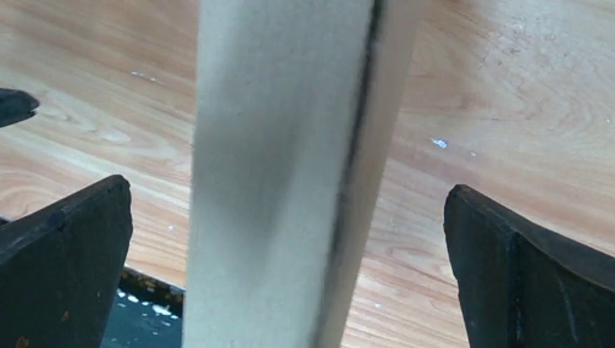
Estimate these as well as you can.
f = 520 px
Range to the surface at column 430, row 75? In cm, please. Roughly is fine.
23 centimetres.
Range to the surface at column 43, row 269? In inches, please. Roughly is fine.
4 inches.
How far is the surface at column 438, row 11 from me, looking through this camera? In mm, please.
213 millimetres.
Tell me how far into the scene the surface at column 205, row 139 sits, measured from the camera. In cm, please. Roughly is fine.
15 centimetres.
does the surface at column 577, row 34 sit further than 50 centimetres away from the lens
No.
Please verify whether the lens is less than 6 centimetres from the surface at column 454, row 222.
No.
